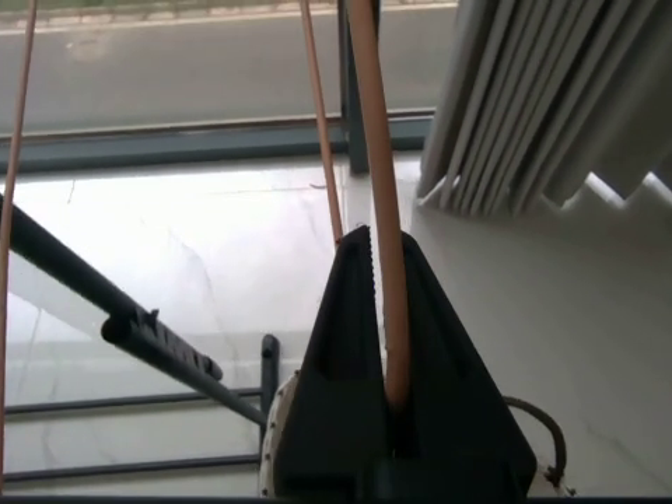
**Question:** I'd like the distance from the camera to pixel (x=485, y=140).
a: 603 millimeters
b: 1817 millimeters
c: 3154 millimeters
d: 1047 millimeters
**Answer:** d

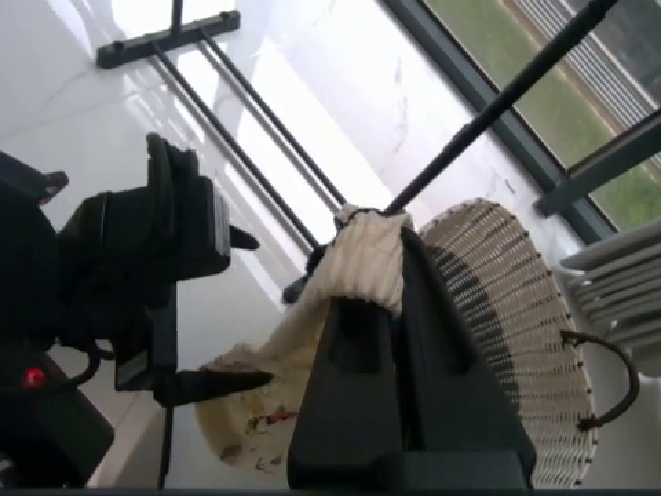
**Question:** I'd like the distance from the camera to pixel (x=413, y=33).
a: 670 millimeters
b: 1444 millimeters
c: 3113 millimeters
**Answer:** b

